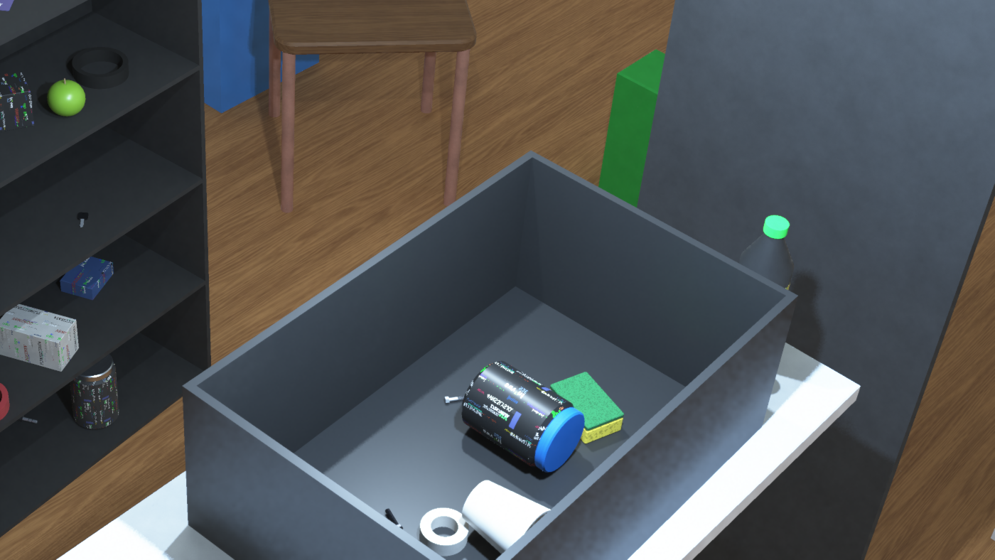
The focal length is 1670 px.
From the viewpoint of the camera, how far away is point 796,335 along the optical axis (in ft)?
8.296

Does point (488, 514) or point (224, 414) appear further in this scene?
point (488, 514)

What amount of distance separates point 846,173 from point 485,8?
7.904 feet

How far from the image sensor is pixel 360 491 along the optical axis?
1.954 m

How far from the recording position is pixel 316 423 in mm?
2001

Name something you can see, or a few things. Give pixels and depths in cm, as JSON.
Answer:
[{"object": "cup", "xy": [500, 514], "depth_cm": 185.7}, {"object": "sponge", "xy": [590, 406], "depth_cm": 205.6}]

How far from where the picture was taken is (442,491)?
196.6 centimetres

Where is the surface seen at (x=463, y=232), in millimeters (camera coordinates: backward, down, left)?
(-2070, -59, 42)

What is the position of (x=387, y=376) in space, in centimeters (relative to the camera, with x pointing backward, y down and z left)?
(-208.9, 12.1, 13.7)

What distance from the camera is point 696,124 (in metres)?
2.465

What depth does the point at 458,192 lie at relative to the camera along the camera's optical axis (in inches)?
155.73

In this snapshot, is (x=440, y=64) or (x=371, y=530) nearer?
(x=371, y=530)

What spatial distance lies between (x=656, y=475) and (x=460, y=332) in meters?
0.424

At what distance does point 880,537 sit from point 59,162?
1.718 m

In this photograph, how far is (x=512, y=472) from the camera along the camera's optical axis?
1998mm

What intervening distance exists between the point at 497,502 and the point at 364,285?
0.296 meters

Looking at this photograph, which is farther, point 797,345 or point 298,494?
point 797,345

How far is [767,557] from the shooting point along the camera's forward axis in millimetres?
2805
